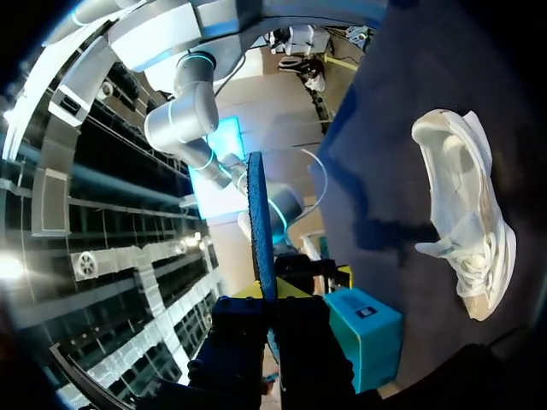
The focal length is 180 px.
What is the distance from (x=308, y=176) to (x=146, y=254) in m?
4.369

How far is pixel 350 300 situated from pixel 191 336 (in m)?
6.102

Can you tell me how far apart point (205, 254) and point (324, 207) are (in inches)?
264.59

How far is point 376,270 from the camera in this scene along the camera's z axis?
476mm

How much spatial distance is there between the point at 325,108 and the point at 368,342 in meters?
2.549

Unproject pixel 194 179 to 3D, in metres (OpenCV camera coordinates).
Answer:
(-0.857, -0.326, 1.848)

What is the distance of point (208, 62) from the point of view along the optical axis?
0.385 metres

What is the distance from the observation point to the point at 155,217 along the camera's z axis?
4.823 metres

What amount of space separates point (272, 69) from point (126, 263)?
4954 mm

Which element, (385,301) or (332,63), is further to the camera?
(332,63)

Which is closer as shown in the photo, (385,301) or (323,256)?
(385,301)

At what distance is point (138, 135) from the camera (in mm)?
3826

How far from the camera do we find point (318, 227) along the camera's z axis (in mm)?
2330

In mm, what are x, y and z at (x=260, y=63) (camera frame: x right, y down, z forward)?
(-187, -2278, 2145)

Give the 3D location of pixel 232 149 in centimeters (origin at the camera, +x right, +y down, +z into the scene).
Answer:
(-43.0, -63.6, 183.1)

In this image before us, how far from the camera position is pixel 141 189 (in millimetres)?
4015

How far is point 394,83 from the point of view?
230 mm

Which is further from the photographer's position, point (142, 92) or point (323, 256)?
point (142, 92)

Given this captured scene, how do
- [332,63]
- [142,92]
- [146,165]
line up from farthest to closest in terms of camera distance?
1. [146,165]
2. [142,92]
3. [332,63]

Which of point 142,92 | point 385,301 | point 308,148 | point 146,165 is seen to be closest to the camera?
point 385,301

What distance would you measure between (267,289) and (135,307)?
4.861m

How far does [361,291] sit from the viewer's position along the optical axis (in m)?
0.586

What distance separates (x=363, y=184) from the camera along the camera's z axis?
0.487 metres
